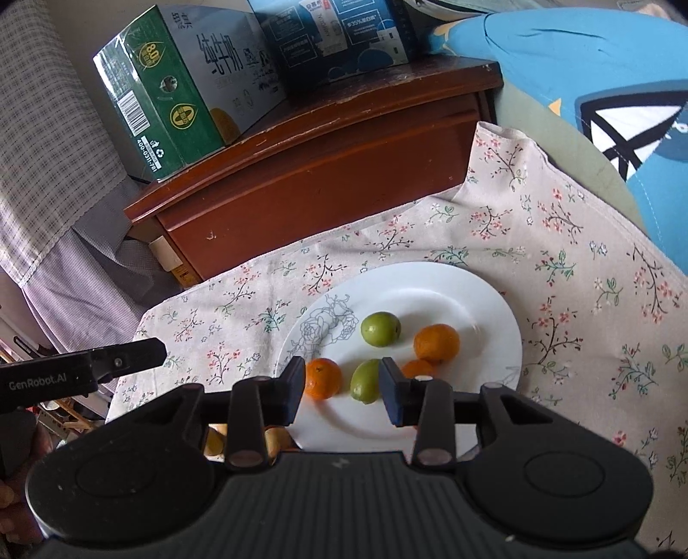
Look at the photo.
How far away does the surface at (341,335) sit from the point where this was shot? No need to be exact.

~30 cm.

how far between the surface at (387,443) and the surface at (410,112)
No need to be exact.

~32 cm.

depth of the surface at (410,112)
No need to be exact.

~31 cm.

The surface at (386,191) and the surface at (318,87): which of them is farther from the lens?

The surface at (318,87).

